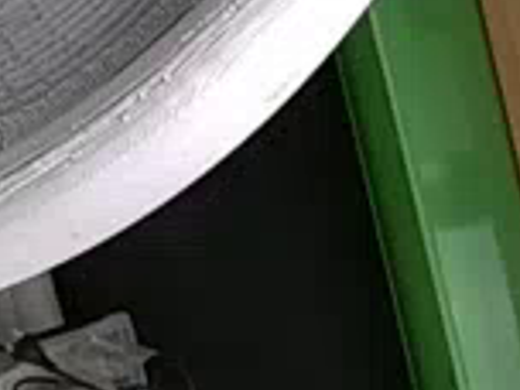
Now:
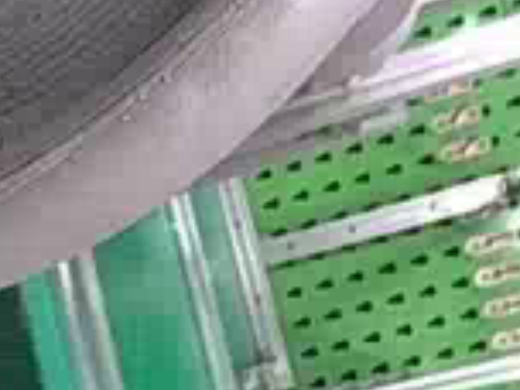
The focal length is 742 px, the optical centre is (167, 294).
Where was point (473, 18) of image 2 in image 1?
out of view
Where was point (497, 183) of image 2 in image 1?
out of view
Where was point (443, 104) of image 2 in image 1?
out of view
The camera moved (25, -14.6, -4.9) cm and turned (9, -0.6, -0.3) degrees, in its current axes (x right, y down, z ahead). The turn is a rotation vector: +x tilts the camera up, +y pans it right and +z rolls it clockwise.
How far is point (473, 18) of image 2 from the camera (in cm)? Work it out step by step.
In image 1: out of view, so can't triangulate
Depth by eye ≈ 114.4 cm
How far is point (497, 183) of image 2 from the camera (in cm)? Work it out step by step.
In image 1: out of view, so can't triangulate
Depth by eye ≈ 109.7 cm
